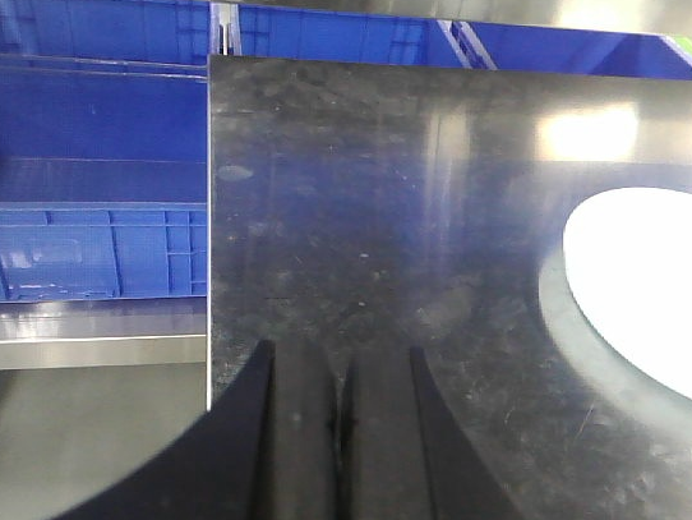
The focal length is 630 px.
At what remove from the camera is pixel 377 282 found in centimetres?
37.3

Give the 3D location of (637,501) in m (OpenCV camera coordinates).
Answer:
(0.134, 0.111, 0.297)

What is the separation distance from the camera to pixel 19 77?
91.8 cm

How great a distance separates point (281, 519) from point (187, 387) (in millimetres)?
1210

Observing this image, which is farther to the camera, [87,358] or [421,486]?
[87,358]

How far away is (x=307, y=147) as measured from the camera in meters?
0.46

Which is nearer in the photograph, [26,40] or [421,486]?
[421,486]

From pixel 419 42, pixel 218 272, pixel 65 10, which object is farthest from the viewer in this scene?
pixel 65 10

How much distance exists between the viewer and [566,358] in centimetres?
35.3

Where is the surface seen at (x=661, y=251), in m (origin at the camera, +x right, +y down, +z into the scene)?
(0.208, -0.006, 0.423)

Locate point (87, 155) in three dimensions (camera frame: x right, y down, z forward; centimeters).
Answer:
(-43.1, -17.5, 103.1)

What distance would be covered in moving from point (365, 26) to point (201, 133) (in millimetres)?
357

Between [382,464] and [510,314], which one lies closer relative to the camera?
[382,464]

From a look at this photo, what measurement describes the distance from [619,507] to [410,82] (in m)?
0.38

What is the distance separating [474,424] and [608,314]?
112 millimetres

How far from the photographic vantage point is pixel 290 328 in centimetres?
33.9

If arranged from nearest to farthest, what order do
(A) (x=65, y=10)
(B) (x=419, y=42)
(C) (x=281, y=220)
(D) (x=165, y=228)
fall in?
(C) (x=281, y=220) → (D) (x=165, y=228) → (B) (x=419, y=42) → (A) (x=65, y=10)

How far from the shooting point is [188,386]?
48.49 inches

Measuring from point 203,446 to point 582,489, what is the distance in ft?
0.86

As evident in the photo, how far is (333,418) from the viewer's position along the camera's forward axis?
9.9 centimetres

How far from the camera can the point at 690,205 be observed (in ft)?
1.53

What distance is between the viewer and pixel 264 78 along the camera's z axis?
528 mm

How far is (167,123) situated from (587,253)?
789 millimetres
